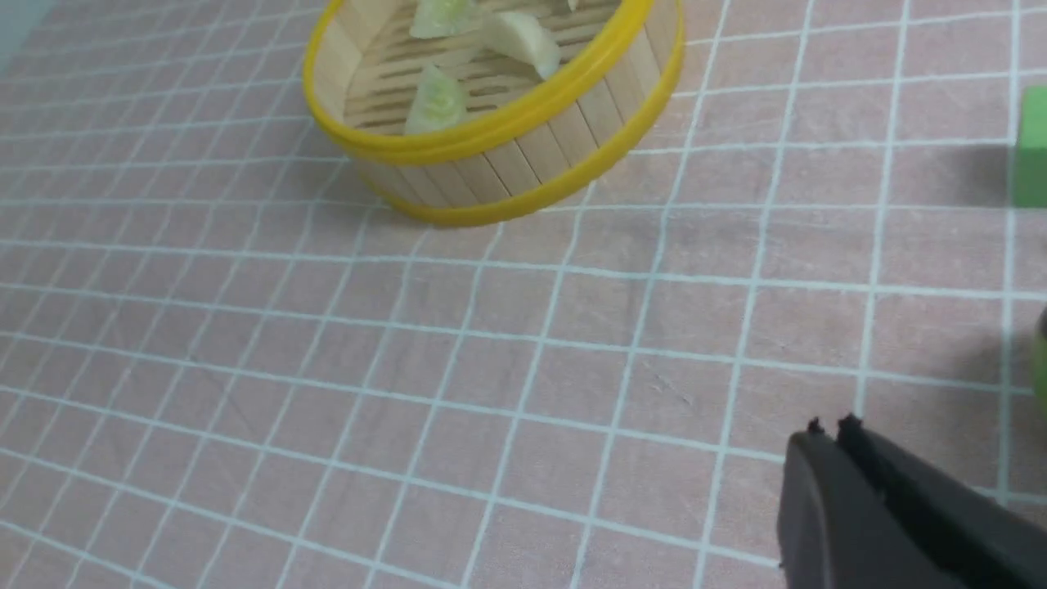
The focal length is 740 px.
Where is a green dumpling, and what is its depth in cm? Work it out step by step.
Pixel: (438, 98)
Edge pixels: (414, 97), (466, 114)
Size in the image = sqrt((466 - 414)^2 + (114 - 97)^2) = 55 px
Physical size ≈ 3.3 cm
Depth = focal length * physical size / size in the image = 740 * 3.3 / 55 = 44.4 cm
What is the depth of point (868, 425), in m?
0.290
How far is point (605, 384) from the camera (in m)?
0.347
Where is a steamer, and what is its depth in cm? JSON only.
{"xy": [523, 155], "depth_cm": 38.5}
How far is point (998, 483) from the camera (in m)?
0.263
